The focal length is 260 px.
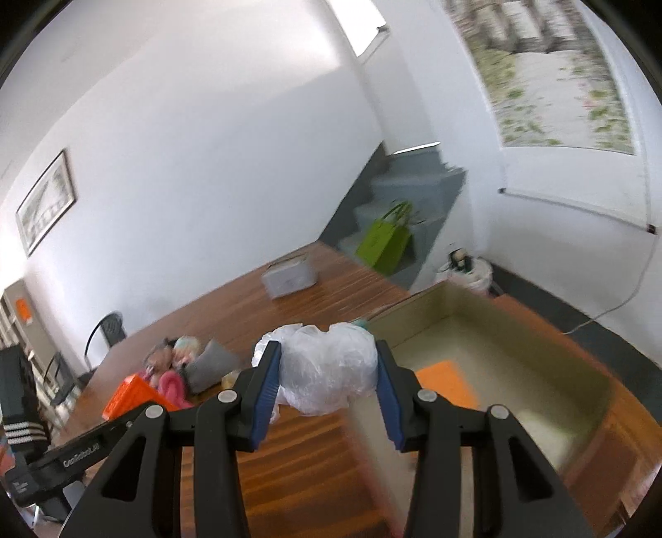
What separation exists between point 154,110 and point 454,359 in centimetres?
234.0

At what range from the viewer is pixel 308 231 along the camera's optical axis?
6.601 ft

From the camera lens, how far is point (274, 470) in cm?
19.6

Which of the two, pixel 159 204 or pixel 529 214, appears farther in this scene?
pixel 159 204

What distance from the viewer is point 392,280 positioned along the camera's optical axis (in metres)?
1.274

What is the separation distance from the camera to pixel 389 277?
4.138 feet

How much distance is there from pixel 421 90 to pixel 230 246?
174.0cm

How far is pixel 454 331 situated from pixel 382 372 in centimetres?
22.4

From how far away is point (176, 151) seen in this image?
1515 millimetres

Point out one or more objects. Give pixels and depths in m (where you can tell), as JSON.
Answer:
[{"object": "crumpled clear plastic bag", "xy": [327, 368]}, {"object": "open cardboard box", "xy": [524, 351], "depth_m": 0.184}]

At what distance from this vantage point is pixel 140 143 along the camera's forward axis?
139.4 cm

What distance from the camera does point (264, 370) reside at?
0.093 meters

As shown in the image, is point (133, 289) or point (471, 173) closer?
point (471, 173)

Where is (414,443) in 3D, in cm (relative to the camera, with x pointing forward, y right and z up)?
(6.3, 2.7, -4.9)

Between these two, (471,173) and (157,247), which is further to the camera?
(157,247)

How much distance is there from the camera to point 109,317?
5.251ft

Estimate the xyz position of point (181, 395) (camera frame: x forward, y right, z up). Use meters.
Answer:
(0.308, -0.215, -0.169)

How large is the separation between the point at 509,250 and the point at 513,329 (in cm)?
115.6
